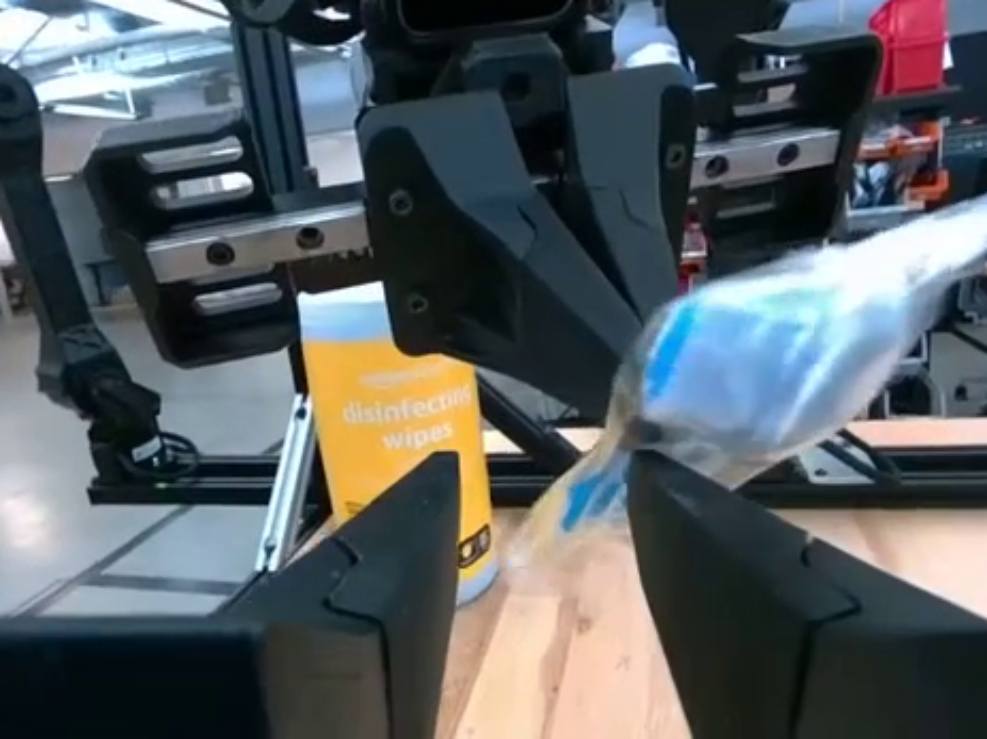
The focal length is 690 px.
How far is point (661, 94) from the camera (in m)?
0.147
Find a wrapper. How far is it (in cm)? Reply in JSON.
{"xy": [764, 358], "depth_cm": 10.3}
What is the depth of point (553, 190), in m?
0.158
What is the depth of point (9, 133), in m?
0.644
